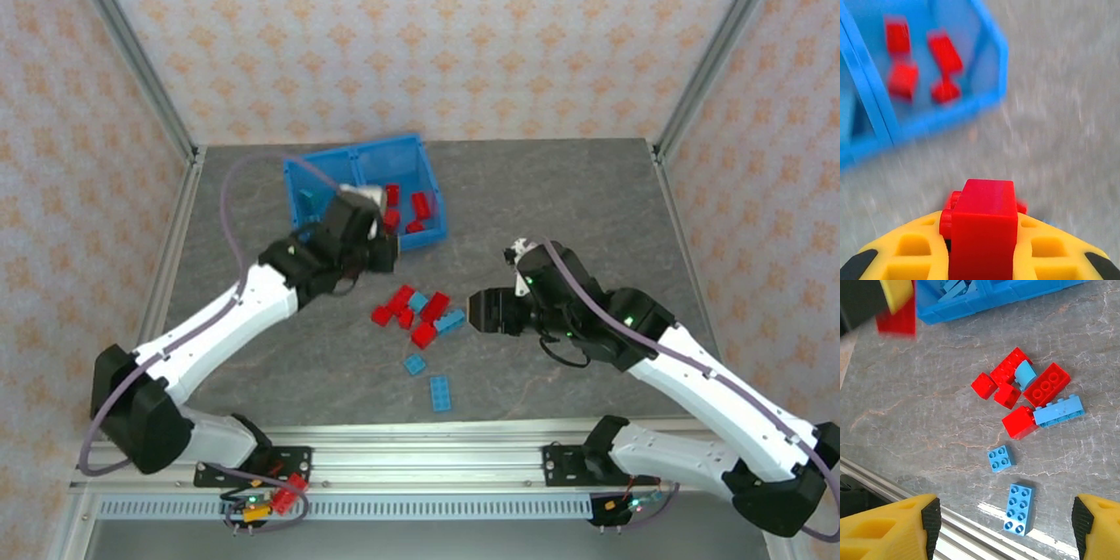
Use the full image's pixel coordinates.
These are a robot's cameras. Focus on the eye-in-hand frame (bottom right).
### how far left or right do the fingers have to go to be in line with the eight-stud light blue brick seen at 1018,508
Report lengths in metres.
Right: 0.018 m

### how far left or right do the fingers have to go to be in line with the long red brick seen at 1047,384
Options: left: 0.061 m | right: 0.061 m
right: 0.061 m

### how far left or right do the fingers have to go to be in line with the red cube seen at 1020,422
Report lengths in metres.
Right: 0.020 m

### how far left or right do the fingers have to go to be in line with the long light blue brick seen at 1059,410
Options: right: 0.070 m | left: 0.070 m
right: 0.070 m

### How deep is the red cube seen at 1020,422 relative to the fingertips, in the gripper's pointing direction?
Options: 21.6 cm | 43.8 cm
21.6 cm

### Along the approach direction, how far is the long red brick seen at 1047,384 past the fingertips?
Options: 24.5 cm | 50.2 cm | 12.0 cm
24.5 cm

